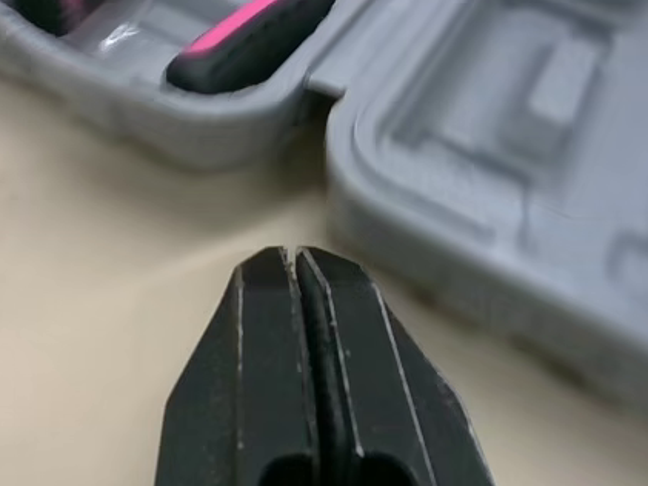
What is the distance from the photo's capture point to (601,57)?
131 millimetres

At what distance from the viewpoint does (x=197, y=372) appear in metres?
0.063

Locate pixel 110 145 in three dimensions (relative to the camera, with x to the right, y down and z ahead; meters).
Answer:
(-0.042, -0.019, 0.116)

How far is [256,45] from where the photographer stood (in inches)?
4.62

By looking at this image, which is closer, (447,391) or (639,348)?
(447,391)

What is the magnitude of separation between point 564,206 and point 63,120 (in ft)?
0.315

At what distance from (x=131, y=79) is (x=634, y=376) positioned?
0.320ft

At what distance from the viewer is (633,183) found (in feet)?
0.369

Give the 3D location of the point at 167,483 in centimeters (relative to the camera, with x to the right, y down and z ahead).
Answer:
(-1.4, 2.2, 5.2)

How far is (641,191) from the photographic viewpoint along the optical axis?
11.2 centimetres

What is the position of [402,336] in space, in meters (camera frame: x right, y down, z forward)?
(0.009, 0.011, 0.071)

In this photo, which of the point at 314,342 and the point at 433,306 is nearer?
the point at 314,342

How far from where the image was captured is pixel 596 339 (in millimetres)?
93

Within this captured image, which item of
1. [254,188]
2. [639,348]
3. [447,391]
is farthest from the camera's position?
[254,188]

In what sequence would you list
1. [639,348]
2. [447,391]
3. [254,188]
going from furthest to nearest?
[254,188]
[639,348]
[447,391]

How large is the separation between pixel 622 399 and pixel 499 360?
0.065ft

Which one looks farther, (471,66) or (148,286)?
(471,66)

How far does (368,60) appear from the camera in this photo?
11.2 cm

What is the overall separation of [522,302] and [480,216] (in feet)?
0.049

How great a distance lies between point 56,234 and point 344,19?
6.7cm

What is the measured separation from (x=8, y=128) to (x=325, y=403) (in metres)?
0.093

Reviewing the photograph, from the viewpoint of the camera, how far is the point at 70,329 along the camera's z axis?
0.319ft

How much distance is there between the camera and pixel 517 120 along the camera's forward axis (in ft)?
0.385
